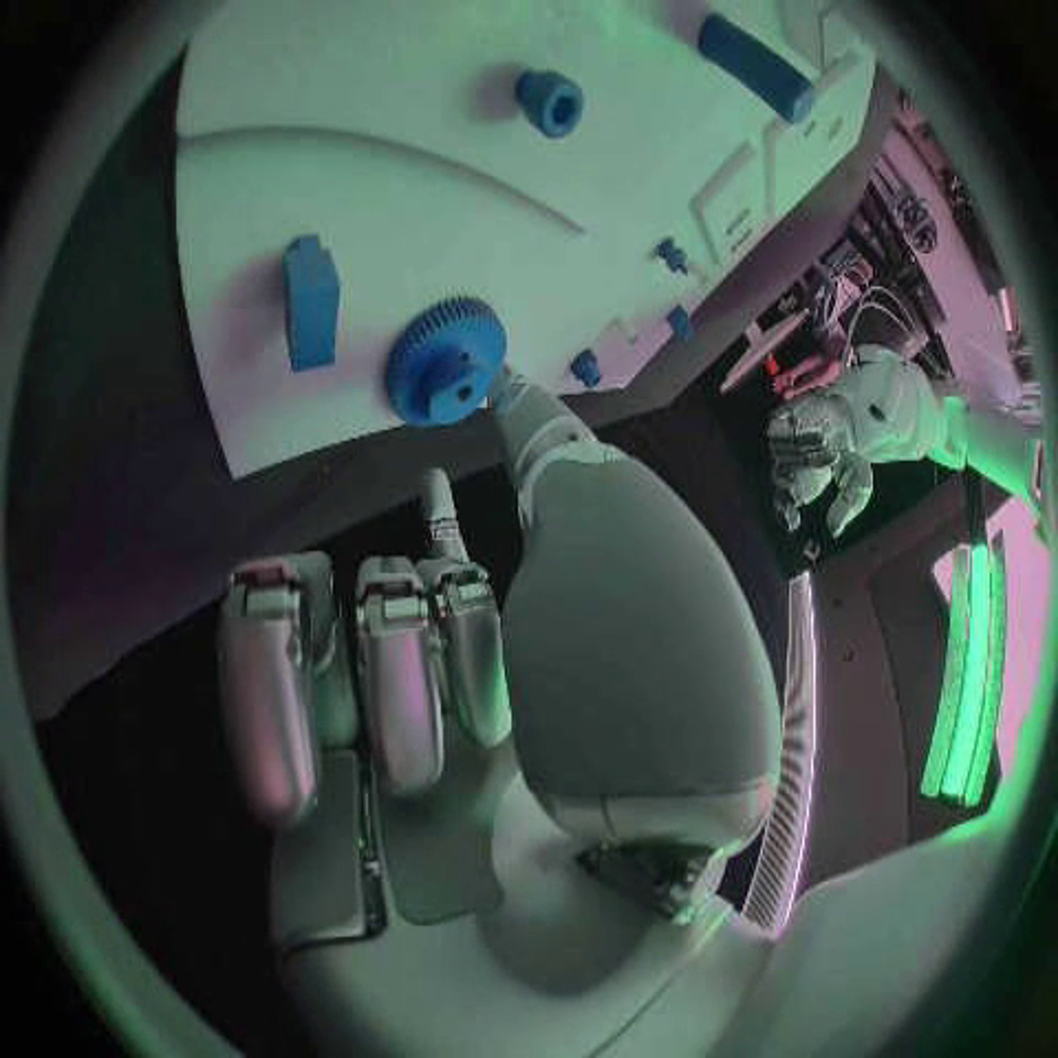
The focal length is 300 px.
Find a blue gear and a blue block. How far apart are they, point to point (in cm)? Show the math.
Blue gear: at (446, 362), depth ~ 11.7 cm
Blue block: at (309, 276), depth ~ 5.1 cm
Difference across the image ~ 2.1 cm
Depth difference = 11.7 - 5.1 = 6.6 cm
Distance = sqrt(difference across the image**2 + depth difference**2) = sqrt(2.1**2 + 6.6**2) = 6.9 cm
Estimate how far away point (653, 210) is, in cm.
11.6
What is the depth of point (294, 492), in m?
0.146
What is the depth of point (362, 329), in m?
0.095
